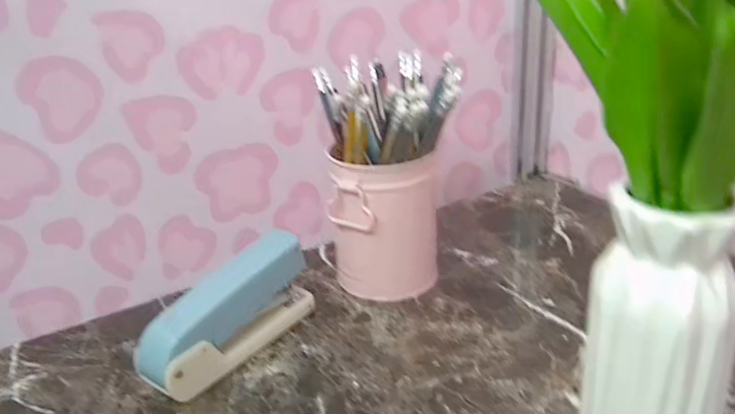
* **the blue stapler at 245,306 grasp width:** 0.065 meters.
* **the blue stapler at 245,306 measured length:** 0.145 meters.
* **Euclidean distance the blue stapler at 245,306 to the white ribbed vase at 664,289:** 0.306 meters.
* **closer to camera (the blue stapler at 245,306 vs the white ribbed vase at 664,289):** The white ribbed vase.
